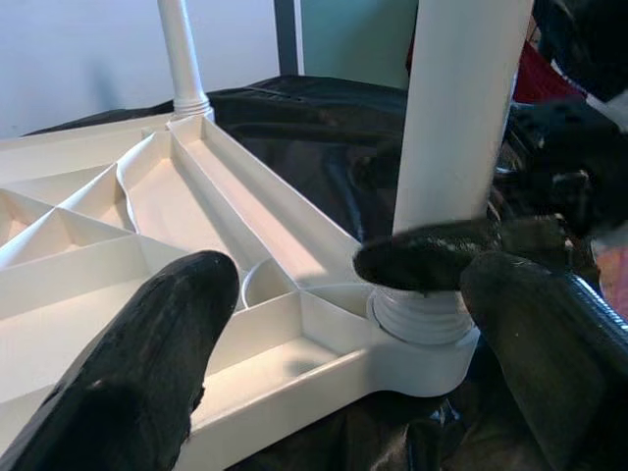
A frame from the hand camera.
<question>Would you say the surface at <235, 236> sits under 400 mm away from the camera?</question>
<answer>yes</answer>
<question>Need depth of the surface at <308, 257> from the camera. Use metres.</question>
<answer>0.261 m</answer>
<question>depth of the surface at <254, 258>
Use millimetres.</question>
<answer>251 mm</answer>
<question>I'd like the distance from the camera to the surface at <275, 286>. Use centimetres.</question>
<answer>22.5 cm</answer>
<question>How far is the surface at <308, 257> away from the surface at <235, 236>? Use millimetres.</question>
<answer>57 mm</answer>
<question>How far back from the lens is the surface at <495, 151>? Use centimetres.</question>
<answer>14.5 cm</answer>
